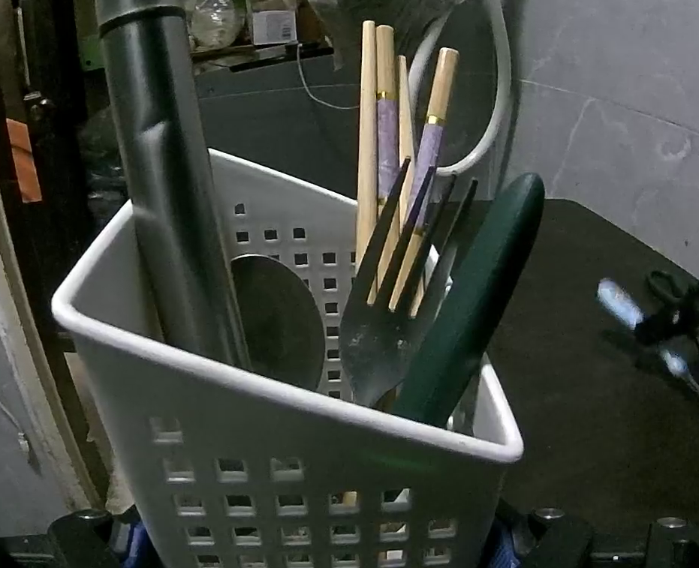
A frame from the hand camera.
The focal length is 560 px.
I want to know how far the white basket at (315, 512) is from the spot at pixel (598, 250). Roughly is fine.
Just about 0.55 meters.
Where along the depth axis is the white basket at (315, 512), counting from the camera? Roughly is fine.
0.10 meters or so.
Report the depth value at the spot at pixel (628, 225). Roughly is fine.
Roughly 0.63 meters.
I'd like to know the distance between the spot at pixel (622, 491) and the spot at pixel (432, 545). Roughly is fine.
About 0.22 meters apart.
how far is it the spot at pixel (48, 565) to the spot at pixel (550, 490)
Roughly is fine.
0.25 meters
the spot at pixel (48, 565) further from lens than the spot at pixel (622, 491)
no
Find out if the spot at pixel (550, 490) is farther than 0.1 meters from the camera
yes
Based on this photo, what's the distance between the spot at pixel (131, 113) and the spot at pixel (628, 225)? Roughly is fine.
It's about 0.64 meters.
